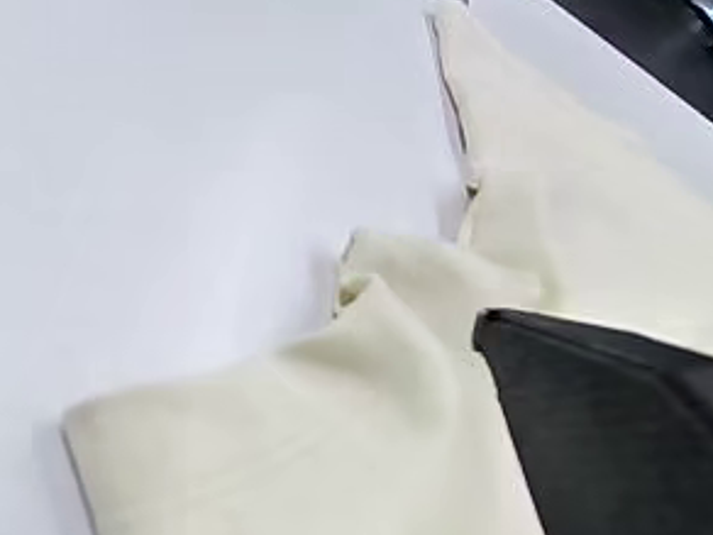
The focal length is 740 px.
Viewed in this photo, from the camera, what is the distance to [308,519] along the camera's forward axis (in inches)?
5.46

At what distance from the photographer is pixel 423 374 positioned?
184mm

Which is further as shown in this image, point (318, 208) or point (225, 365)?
point (318, 208)

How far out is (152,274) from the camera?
0.16 meters

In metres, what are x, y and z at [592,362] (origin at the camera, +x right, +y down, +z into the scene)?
(0.024, 0.010, 0.083)

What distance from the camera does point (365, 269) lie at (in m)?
0.21

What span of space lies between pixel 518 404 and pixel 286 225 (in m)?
0.12

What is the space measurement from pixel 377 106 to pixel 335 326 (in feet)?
0.44

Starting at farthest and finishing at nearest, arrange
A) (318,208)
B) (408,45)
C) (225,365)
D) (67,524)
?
(408,45), (318,208), (225,365), (67,524)

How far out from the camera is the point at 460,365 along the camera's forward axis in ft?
0.66

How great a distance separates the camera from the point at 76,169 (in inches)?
6.41

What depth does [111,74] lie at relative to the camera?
19.4 centimetres

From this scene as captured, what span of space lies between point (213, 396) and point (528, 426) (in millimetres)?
67

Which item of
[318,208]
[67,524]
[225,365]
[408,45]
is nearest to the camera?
[67,524]

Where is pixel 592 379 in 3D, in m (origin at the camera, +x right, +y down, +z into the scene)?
(0.024, 0.012, 0.083)

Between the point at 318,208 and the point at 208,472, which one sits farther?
the point at 318,208

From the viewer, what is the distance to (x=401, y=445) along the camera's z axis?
0.548 ft

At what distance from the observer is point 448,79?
35.6 centimetres

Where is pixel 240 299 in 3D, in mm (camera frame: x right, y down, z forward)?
(-27, 7, 171)

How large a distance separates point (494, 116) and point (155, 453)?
273 millimetres

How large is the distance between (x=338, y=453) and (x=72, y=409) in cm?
5.9

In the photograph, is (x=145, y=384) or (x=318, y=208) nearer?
(x=145, y=384)

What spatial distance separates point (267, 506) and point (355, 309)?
6.4 cm
